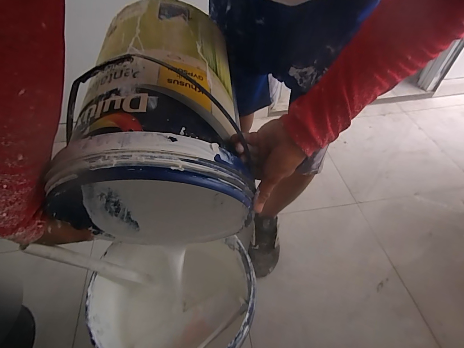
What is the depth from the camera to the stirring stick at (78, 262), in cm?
49.2
